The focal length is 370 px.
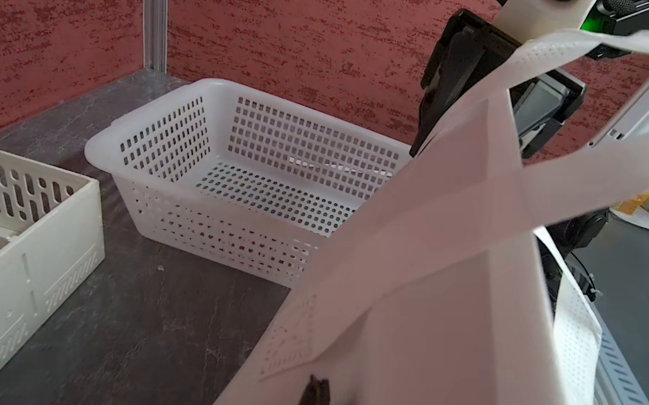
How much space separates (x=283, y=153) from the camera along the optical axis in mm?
549

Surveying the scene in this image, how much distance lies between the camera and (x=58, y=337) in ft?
1.05

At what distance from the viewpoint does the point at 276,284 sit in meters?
0.41

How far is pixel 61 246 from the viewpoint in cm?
31.8

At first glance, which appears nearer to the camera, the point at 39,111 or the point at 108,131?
the point at 108,131

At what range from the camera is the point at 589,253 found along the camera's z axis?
0.63m

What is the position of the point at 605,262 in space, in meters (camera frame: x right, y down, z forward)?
(0.495, 0.099, 0.618)

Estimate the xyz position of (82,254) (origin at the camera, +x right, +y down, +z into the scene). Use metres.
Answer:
(-0.213, 0.042, 0.349)

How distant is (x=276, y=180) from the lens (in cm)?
55.7

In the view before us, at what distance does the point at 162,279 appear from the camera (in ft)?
1.27

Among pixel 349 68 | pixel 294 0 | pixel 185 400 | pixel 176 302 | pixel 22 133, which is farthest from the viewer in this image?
pixel 349 68

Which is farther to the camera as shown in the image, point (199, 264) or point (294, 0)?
point (294, 0)

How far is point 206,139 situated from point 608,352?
0.60 m

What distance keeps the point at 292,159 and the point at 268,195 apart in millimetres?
63

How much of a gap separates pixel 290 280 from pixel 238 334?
7.2 centimetres

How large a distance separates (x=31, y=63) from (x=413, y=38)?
24.66 inches

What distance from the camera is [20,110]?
56.1 cm

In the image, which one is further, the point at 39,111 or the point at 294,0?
the point at 294,0

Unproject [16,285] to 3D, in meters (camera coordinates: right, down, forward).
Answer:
(-0.217, 0.055, 0.282)

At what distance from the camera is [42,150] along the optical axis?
1.612ft

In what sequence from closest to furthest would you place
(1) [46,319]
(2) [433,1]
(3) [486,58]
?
(3) [486,58] < (1) [46,319] < (2) [433,1]

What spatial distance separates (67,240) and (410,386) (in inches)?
13.38

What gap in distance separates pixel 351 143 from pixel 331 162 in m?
0.04
